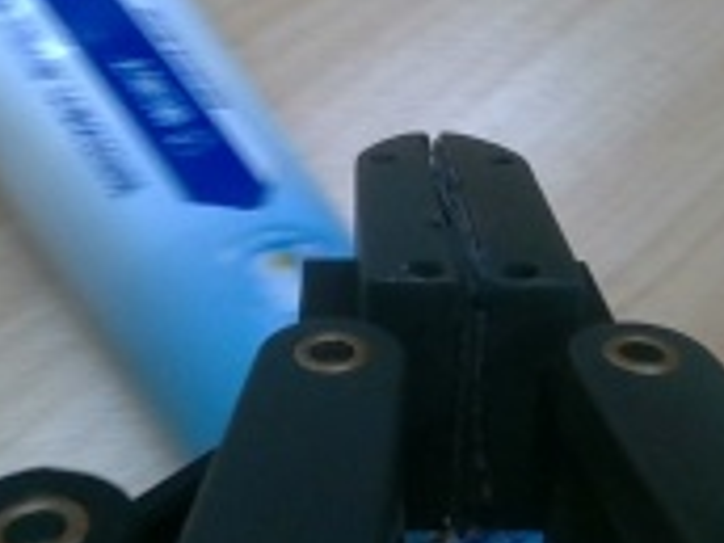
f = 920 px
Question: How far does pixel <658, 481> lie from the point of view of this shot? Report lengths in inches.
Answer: It's roughly 2.5 in from the lens.

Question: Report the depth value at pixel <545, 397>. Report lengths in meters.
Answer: Depth: 0.084 m.

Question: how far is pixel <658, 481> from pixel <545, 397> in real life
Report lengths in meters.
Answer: roughly 0.022 m

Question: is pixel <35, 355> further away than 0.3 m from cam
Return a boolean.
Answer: False

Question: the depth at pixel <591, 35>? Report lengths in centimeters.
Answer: Maybe 18.3 cm.

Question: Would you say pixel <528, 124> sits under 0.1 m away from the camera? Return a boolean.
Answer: False

